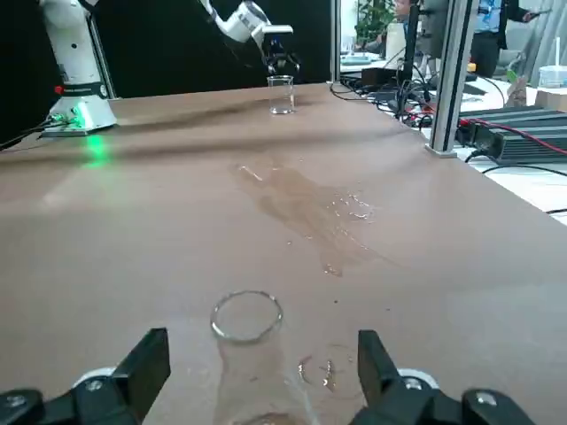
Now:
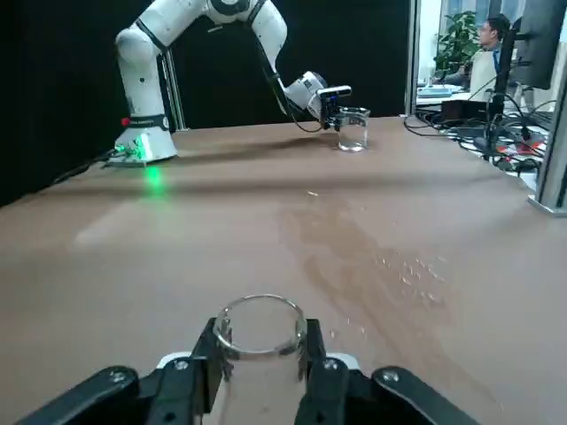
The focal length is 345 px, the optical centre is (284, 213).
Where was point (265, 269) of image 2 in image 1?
[228, 208]
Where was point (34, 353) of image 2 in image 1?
[49, 282]
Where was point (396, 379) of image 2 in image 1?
on the gripper
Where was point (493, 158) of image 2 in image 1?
[403, 117]
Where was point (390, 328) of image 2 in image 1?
[329, 234]
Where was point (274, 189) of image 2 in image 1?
[222, 149]
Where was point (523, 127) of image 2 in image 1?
[425, 91]
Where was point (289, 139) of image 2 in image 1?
[224, 106]
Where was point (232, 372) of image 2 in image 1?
moved
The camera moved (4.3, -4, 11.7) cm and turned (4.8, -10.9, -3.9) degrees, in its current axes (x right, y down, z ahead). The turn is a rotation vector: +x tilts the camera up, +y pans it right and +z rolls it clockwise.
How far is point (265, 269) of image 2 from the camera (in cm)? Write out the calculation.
Same point in image 1: (228, 208)
Lens distortion: small
With the camera's turn undone = (228, 208) rotated by (-4.8, 10.9, 3.9) degrees = (294, 235)
Disparity in y = 235 − 269 = -34 px
Pixels from centre = 235 − 213 = 22 px
Depth = (focal length × move down − pixels from centre × move ahead) / disparity = (345 × (-4) − 22 × 11.7) / (-34) = (-1380 − 257.4) / (-34) = -1637.4 / (-34) = 48.2 cm
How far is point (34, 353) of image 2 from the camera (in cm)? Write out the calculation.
Same point in image 1: (49, 282)
Lens distortion: small
With the camera's turn undone = (49, 282) rotated by (-4.8, 10.9, 3.9) degrees = (127, 291)
Disparity in x = 127 − 34 = 93 px
Pixels from centre = 127 − 284 = -157 px
Depth = (focal length × move right − pixels from centre × move ahead) / disparity = (345 × 4.3 − (-157) × 11.7) / 93 = (1483.5 − (-1836.9)) / 93 = 3320.4 / 93 = 35.7 cm
